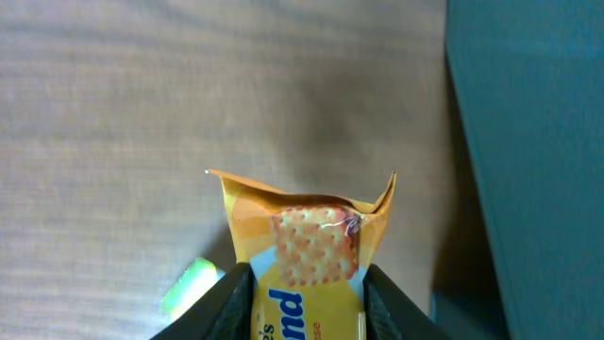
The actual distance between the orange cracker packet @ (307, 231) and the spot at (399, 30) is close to 180 mm.
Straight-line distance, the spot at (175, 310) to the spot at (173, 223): 53 mm.
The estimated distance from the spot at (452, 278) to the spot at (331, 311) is 154 mm.
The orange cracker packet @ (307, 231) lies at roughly 82 mm from the camera.
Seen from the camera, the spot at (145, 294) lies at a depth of 199 mm.
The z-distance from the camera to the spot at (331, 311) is 80 mm.
